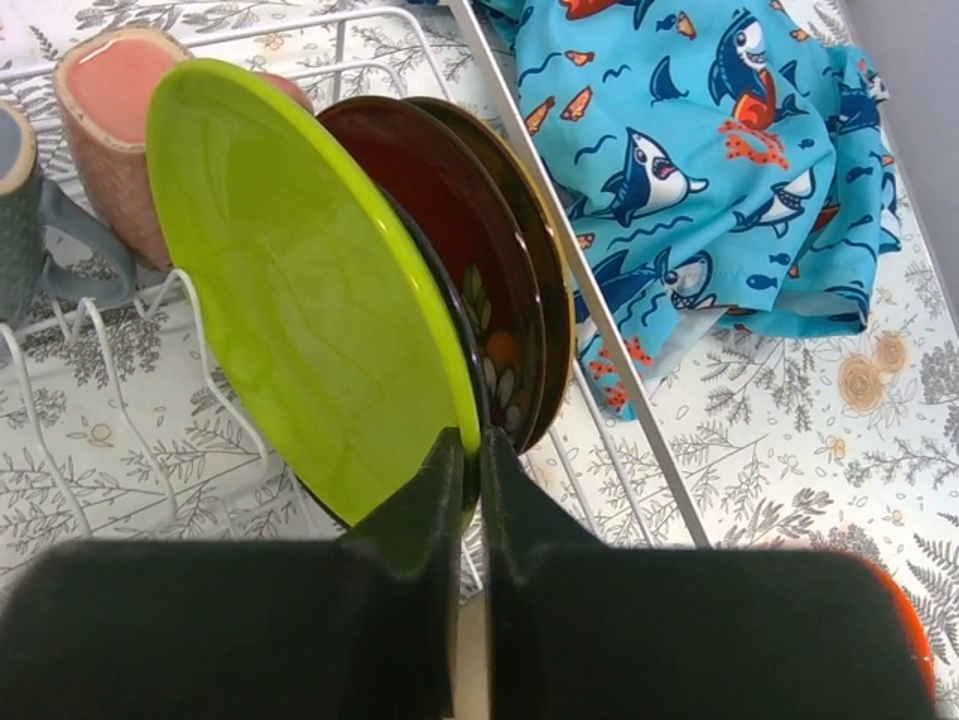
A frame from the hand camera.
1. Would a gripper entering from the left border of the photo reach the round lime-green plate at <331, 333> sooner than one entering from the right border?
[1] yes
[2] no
1
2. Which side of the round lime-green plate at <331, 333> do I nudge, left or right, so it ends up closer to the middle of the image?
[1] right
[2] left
2
